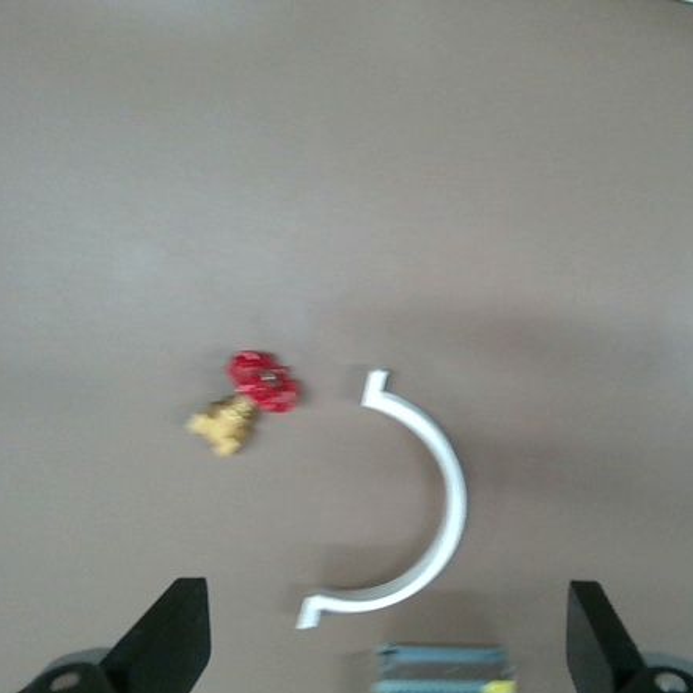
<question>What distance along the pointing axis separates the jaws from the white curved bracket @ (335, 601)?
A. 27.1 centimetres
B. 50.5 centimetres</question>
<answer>A. 27.1 centimetres</answer>
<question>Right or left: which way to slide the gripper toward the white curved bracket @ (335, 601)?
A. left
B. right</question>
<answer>A. left</answer>
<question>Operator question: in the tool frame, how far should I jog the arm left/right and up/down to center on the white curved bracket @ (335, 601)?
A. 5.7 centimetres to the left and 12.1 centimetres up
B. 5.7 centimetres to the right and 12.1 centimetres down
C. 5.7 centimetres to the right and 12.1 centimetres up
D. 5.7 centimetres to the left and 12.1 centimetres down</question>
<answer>D. 5.7 centimetres to the left and 12.1 centimetres down</answer>
